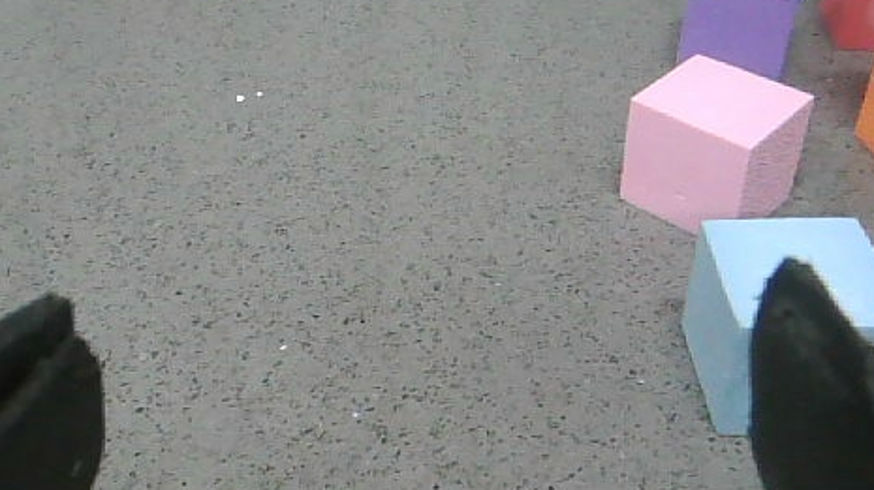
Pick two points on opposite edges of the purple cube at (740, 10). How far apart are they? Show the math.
Physical size: about 5.9 cm
Edges: (688, 2), (794, 20)
Apparent size = sqrt((794 - 688)^2 + (20 - 2)^2) = 108 px
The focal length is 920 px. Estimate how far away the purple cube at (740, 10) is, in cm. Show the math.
Depth = focal length * physical size / apparent size = 920 * 5.9 / 108 = 50.3 cm
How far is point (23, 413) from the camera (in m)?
0.080
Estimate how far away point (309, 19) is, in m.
0.640
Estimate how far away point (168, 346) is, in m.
0.391
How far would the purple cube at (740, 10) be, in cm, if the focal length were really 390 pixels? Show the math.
Depth = focal length * physical size / apparent size = 390 * 5.9 / 108 = 21.3 cm
